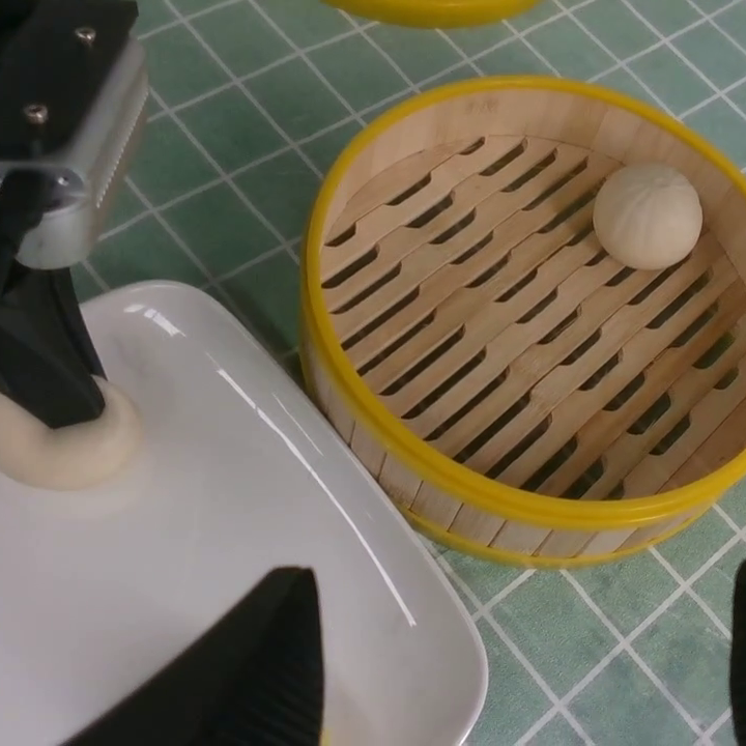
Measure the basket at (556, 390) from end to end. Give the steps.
Physical span ≈ 22.3 cm
Edges: (381, 116), (709, 506)
Span in pixels = √((709 − 381)² + (506 − 116)²) = 510 px
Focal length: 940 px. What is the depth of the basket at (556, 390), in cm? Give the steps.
Depth = focal length × physical span / span in pixels = 940 × 22.3 / 510 = 41.1 cm
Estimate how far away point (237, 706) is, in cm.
8.6
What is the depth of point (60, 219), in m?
0.25
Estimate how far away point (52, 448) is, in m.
0.35
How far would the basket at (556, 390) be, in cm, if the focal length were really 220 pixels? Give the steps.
Depth = focal length × physical span / span in pixels = 220 × 22.3 / 510 = 9.6 cm
